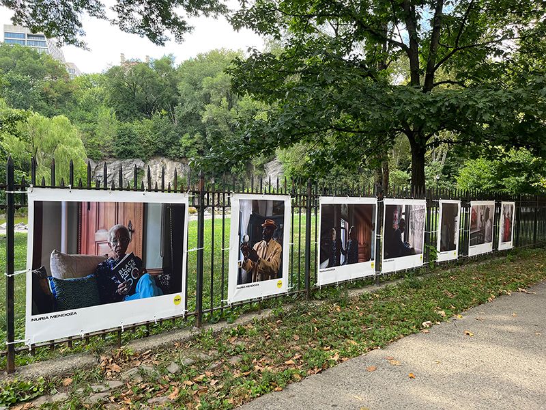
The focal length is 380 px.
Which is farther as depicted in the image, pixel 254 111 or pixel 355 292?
pixel 254 111

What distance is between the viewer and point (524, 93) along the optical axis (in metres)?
8.15

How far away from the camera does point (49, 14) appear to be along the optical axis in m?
9.50

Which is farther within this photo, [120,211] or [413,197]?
[413,197]

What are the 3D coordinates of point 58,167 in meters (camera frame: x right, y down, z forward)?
(-18.41, -3.25, 32.50)

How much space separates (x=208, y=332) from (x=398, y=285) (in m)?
4.68

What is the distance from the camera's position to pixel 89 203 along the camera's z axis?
4.17 metres

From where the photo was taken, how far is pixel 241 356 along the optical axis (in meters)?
4.50

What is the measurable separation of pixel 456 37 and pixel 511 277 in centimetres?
720

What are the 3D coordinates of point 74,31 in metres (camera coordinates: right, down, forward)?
(-5.17, -4.53, 9.88)

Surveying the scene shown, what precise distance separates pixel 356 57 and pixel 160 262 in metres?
9.37

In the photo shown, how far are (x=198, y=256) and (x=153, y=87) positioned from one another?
244ft

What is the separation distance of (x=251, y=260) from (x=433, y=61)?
9156 millimetres

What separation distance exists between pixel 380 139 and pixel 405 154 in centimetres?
1294

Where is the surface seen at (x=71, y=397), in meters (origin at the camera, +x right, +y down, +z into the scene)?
(-1.84, 1.75, 3.46)

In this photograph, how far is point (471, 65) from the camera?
1153 centimetres

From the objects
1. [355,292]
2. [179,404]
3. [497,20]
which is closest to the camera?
[179,404]

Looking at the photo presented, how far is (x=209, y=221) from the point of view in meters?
23.2

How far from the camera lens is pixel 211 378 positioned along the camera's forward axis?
3.94 m

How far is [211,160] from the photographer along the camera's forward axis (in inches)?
388

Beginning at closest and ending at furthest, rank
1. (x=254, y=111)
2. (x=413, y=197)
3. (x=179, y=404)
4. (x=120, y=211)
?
(x=179, y=404) → (x=120, y=211) → (x=413, y=197) → (x=254, y=111)

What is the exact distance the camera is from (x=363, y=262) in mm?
7844

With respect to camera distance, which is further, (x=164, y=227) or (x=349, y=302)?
(x=349, y=302)
